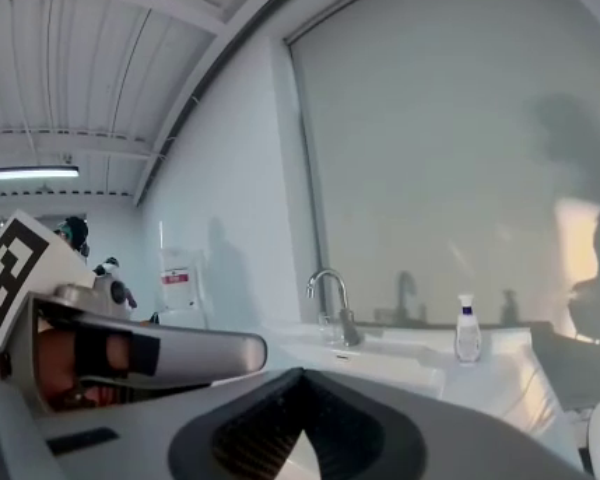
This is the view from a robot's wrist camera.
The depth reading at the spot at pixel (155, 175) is 106.3 in.
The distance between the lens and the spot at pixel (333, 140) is 36.4 in.
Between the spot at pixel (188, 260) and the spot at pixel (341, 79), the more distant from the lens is the spot at pixel (188, 260).
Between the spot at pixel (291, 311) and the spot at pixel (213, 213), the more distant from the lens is the spot at pixel (213, 213).
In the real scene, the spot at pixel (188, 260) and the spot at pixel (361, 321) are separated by 52.3 in, point to point.
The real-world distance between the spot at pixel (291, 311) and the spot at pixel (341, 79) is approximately 43.5 in.
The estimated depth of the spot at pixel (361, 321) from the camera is 30.9 in.
